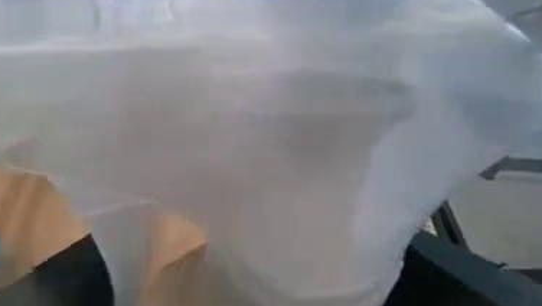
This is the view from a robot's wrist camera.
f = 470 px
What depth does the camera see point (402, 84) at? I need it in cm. I'd say 6.8 cm.
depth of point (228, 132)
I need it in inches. It's 2.6 in away.
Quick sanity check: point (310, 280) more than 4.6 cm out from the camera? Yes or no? Yes
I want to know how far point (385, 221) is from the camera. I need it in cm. Depth: 7.5 cm.
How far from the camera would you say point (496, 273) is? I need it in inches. Point (496, 273) sits about 3.1 in away.
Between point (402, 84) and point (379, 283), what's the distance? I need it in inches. 1.3 in or so.
